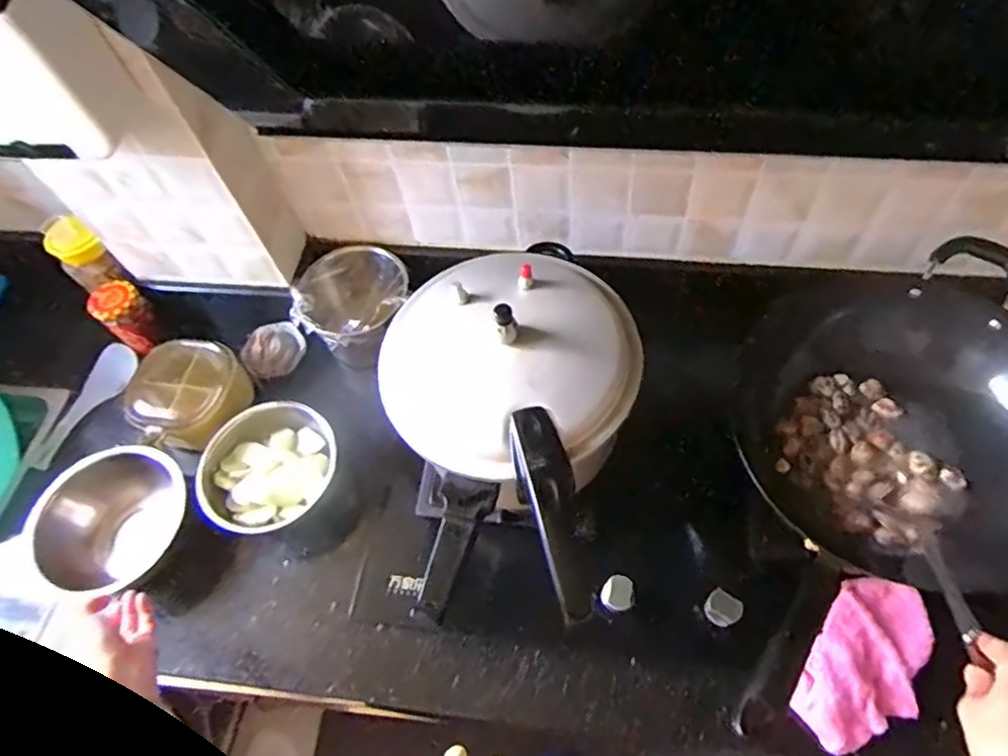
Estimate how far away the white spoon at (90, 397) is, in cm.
91.6
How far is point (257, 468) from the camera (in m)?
0.80
